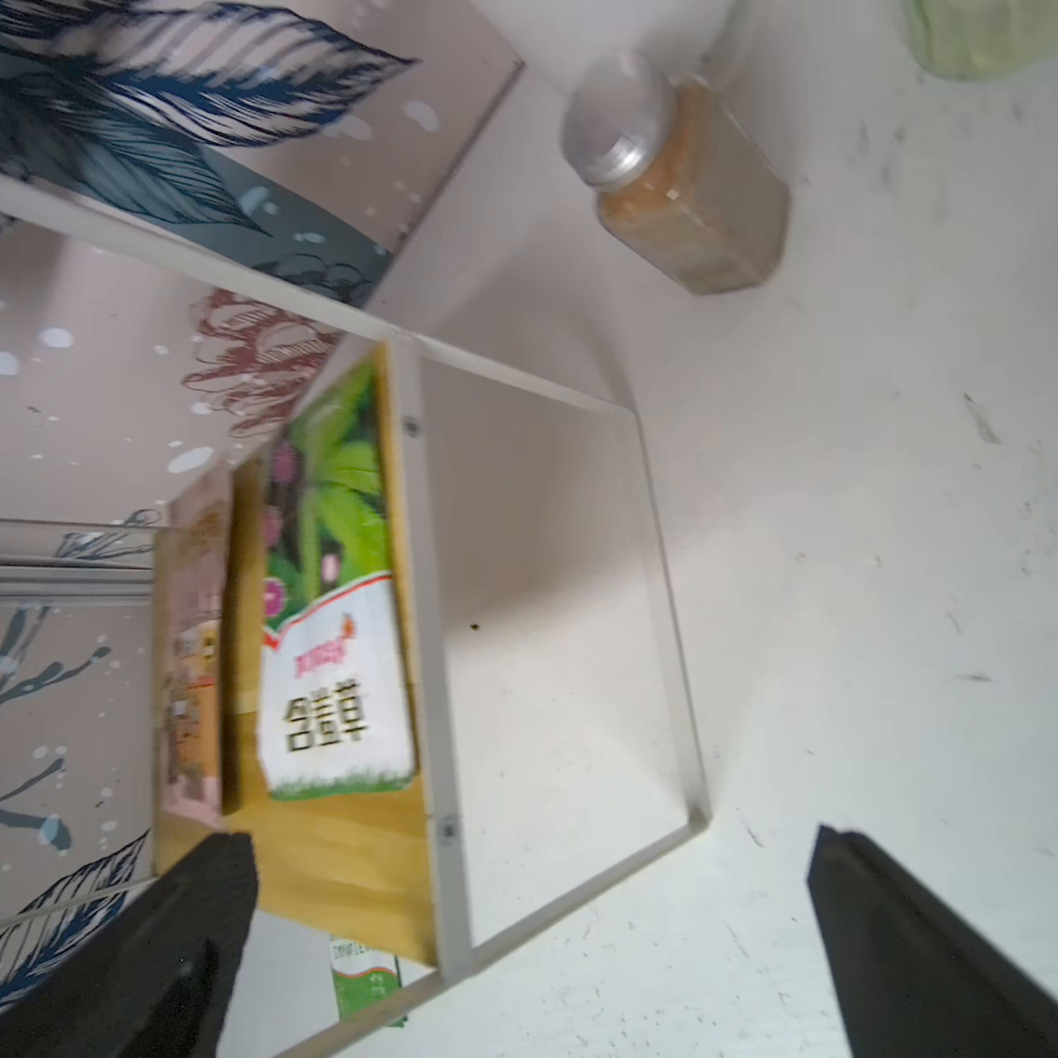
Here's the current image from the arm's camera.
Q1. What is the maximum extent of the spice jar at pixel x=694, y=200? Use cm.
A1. 11.7 cm

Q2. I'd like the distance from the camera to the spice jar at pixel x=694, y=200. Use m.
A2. 0.233 m

